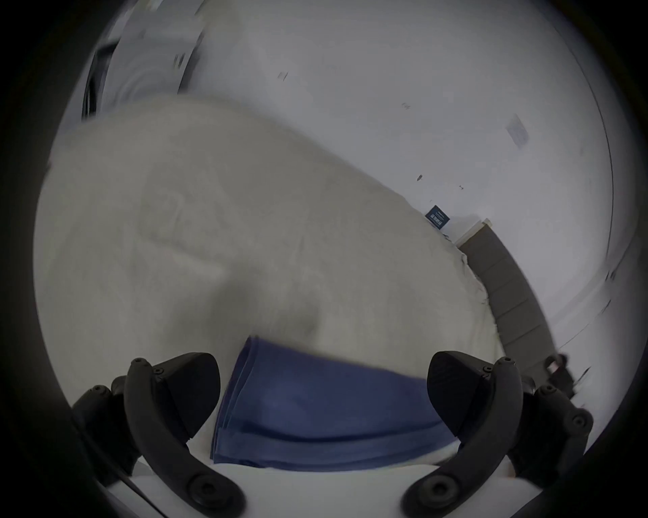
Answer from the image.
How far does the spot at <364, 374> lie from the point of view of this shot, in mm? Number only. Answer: 238
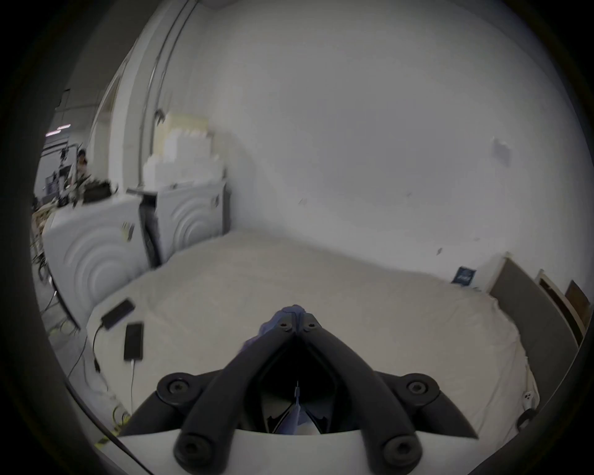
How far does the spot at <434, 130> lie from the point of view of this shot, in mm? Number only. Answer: 698
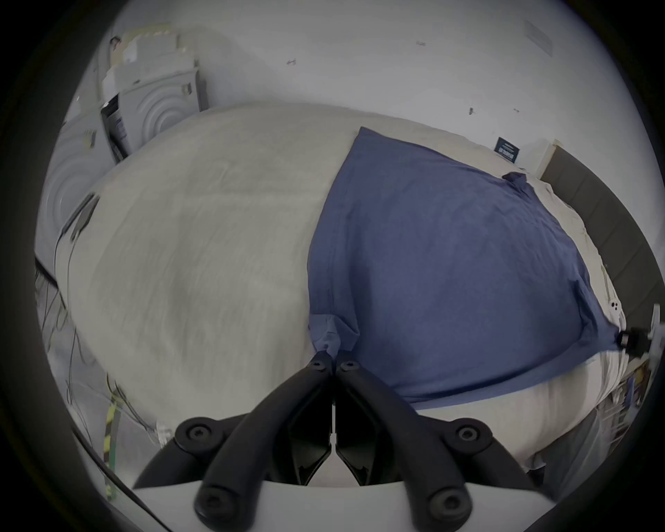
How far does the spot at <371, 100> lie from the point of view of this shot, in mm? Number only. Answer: 771
